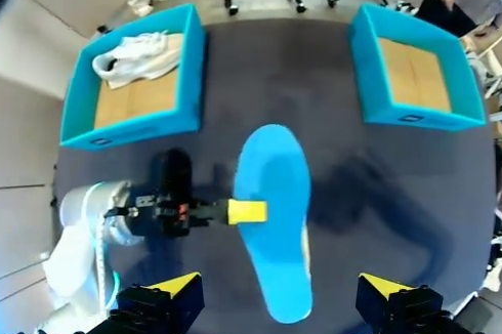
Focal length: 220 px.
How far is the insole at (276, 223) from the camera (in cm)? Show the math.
True size: about 7.5 cm
Edges: (238, 224), (306, 223)
Size in the image = sqrt((306 - 238)^2 + (224 - 223)^2) = 68 px
Distance = focal length * true size / size in the image = 220 * 7.5 / 68 = 24.3 cm
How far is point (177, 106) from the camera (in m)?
0.331
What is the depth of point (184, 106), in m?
0.363
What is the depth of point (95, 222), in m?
0.212
